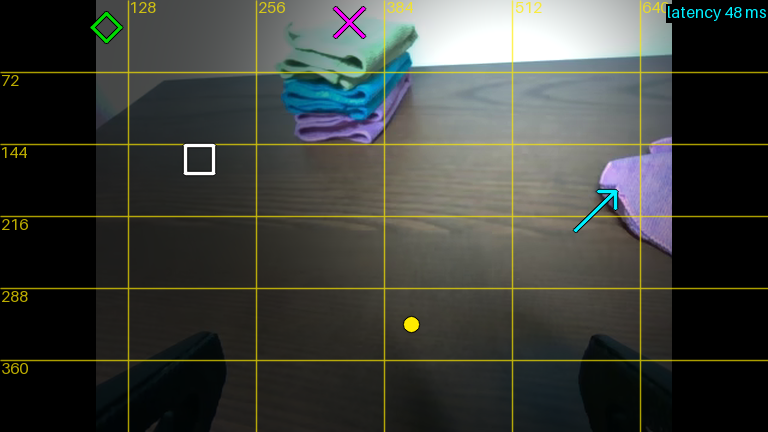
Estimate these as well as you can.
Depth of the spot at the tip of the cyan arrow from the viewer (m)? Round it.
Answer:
Approx. 0.30 m
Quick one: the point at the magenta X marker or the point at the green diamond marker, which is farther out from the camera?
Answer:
The point at the green diamond marker
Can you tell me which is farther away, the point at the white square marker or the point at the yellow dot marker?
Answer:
The point at the white square marker
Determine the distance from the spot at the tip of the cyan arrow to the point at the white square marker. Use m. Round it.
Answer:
Approx. 0.44 m
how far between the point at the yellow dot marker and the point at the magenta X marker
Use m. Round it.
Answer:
Approx. 0.38 m
